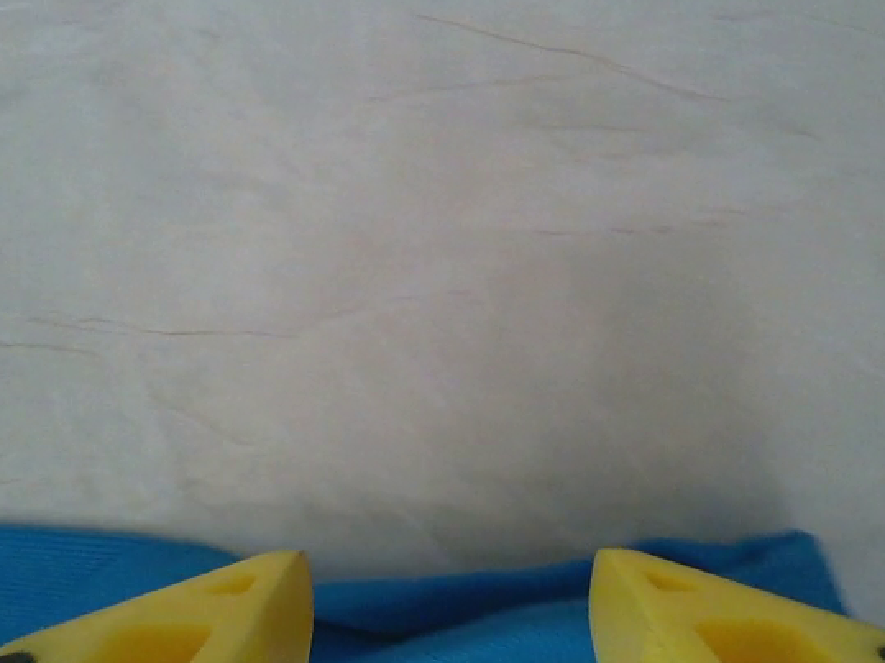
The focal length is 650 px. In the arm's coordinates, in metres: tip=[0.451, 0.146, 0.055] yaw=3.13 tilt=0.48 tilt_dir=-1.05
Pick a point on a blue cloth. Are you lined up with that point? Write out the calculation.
Blue cloth: pixel (488, 650)
Spot straight below the gripper: (498, 506)
Gap right in the image ≈ 0.000 m
Gap up in the image ≈ -0.022 m
Image right, in the arm's axes = (cos(yaw), sin(yaw)) = (cos(3.13), sin(3.13)) = (-1.000, 0.012)
Image up, in the arm's axes = (-sin(yaw), cos(yaw)) = (-0.012, -1.000)
Move = gap right × image right + gap up × image up = 0.000 × (-1.000, 0.012) + (-0.022) × (-0.012, -1.000) = (0.000, 0.022) m
New position = tip + move = (0.451, 0.146) + (0.000, 0.022) = (0.451, 0.168) m
Length of the move = √(0.000² + 0.022²) = 0.022 m
Lined up (within 0.02 m)? 0.022 ≥ 0.02, so no
